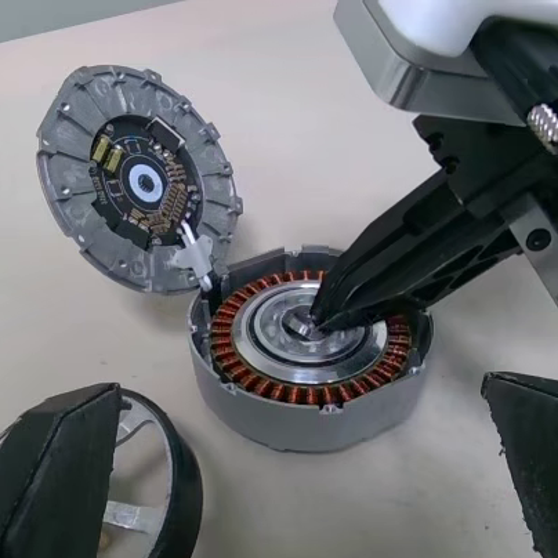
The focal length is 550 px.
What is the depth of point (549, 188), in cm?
13.6
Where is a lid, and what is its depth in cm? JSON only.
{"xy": [134, 169], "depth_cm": 21.0}
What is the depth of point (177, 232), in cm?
21.9
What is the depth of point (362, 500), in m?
0.178
